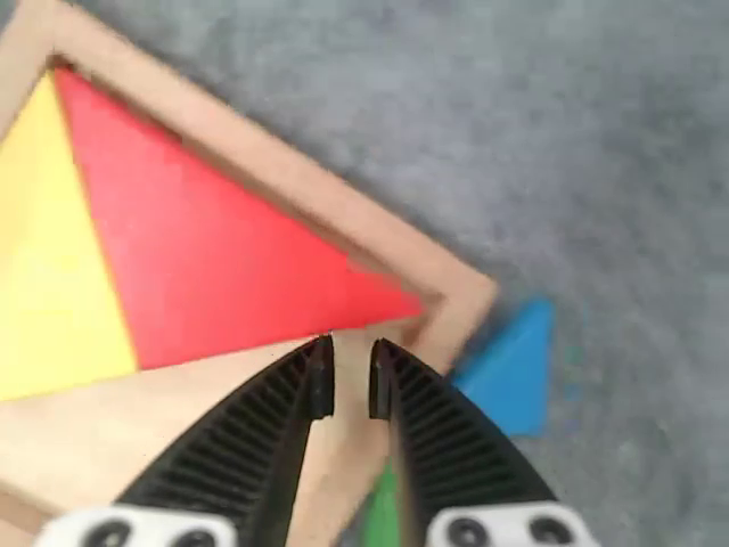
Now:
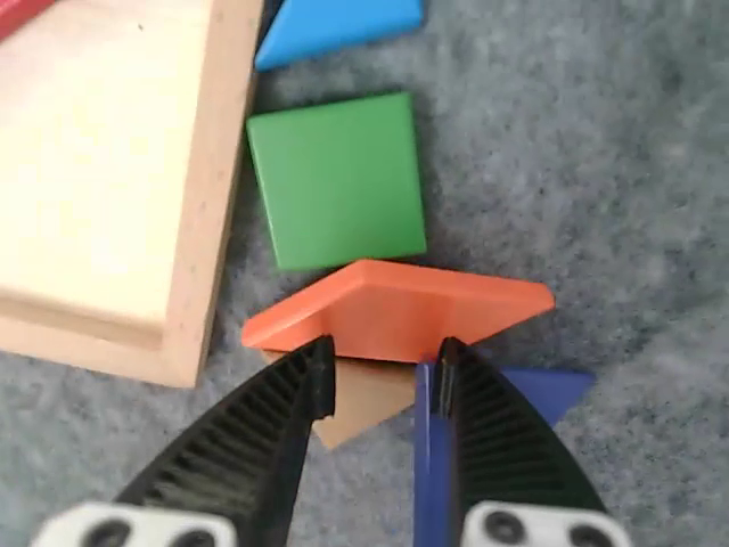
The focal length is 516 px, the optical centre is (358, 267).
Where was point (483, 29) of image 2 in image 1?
[575, 424]
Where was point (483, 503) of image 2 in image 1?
on the gripper
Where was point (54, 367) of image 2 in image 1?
out of view
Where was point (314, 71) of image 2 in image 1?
hidden
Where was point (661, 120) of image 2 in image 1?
[677, 518]
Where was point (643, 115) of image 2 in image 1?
[666, 512]
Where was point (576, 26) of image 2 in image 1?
[638, 441]
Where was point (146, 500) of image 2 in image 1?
on the gripper
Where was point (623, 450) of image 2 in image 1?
out of view
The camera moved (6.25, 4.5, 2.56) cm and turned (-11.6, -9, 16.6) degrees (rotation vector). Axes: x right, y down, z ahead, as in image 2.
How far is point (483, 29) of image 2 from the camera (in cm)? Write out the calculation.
In image 1: (575, 424)
Lens distortion: small
Corrected for the turn = (575, 424) rotated by (11.6, 9, -16.6) degrees = (693, 242)
Disparity in y = 242 - 29 = 213 px
Pixels from centre = 242 - 267 = -25 px
Depth = (focal length * move down - pixels from centre * move ahead) / disparity = (516 * 4.5 - (-25) * 2.56) / 213 = (2322 - (-64)) / 213 = 2386 / 213 = 11.2 cm
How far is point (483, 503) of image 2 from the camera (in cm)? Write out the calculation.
In image 1: it moves with the camera, so can't triangulate
Depth ≈ 7.7 cm
